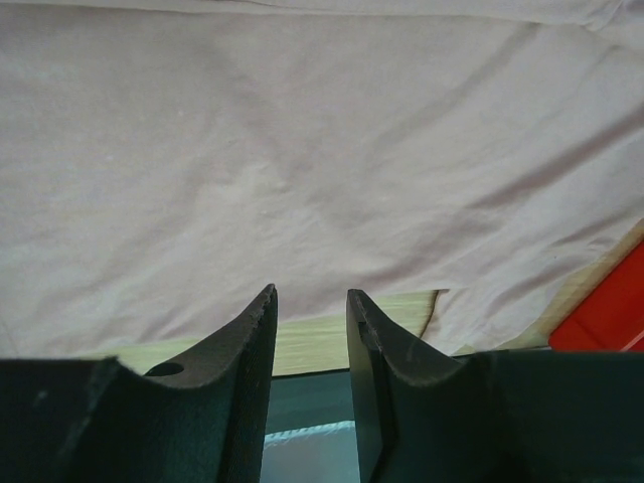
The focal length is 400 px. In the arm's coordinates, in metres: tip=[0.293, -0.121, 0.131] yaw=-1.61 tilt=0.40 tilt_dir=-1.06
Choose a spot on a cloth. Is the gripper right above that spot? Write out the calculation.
Cloth: pixel (383, 146)
Where the gripper would land: (248, 158)
Offset right in the picture ≈ 0.089 m
Offset up in the picture ≈ -0.006 m (as if seen from straight overhead; perspective puts the point's pixel above the landing spot)
Picture right, in the arm's axes = (cos(yaw), sin(yaw)) = (cos(-1.61), sin(-1.61)) = (-0.039, -0.999)
Picture up, in the arm's axes = (-sin(yaw), cos(yaw)) = (0.999, -0.039)
Move = offset right × picture right + offset up × picture up = 0.089 × (-0.039, -0.999) + (-0.006) × (0.999, -0.039) = (-0.009, -0.089) m
New position = tip + move = (0.293, -0.121) + (-0.009, -0.089) = (0.284, -0.210) m
Distance to move = √((-0.009)² + (-0.089)²) = 0.089 m
Lined up (within 0.02 m)? 0.089 ≥ 0.02, so no
